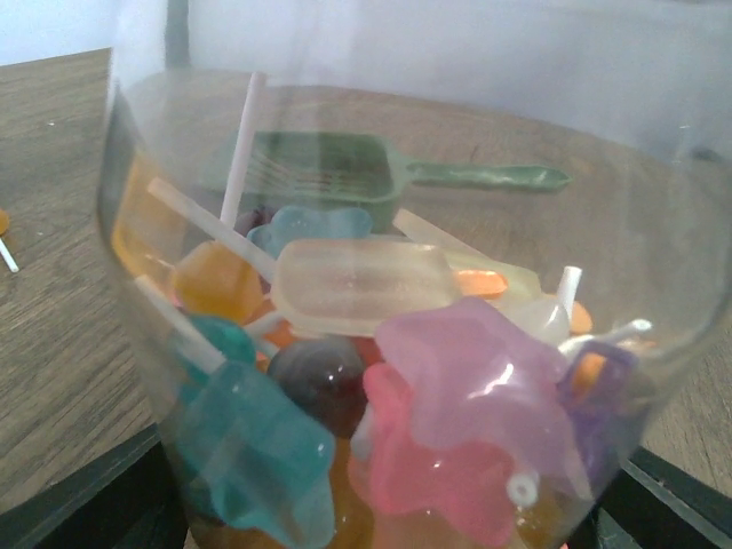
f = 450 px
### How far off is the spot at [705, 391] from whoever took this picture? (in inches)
6 in

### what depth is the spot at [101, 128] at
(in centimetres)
31 cm

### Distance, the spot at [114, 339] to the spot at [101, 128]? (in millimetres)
229 mm

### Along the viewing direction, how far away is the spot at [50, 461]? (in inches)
5 in

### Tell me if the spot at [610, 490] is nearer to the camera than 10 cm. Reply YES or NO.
YES

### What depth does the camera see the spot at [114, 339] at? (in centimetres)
15 cm

